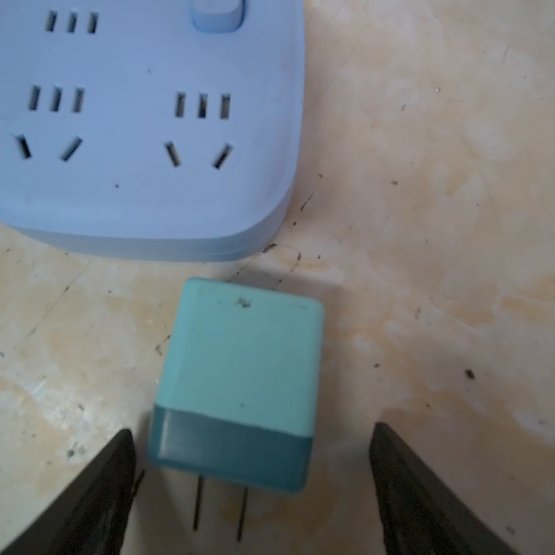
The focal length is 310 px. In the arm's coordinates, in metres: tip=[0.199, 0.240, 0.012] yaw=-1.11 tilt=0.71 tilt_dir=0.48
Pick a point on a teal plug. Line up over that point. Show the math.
Teal plug: pixel (241, 366)
Going straight down, the gripper lands at: (247, 450)
Offset right in the image ≈ -0.002 m
Offset up in the image ≈ 0.023 m
Image right, in the arm's axes = (cos(yaw), sin(yaw)) = (cos(-1.11), sin(-1.11)) = (0.445, -0.896)
Image up, in the arm's axes = (-sin(yaw), cos(yaw)) = (0.896, 0.445)
Move = offset right * image right + offset up * image up = -0.002 * (0.445, -0.896) + 0.023 * (0.896, 0.445) = (0.020, 0.012) m
Goal = tip + move = (0.199, 0.240) + (0.020, 0.012) = (0.219, 0.252) m
Length of the move = sqrt(0.020^2 + 0.012^2) = 0.023 m
Lined up before moving (within 0.02 m)? 0.023 >= 0.02, so no
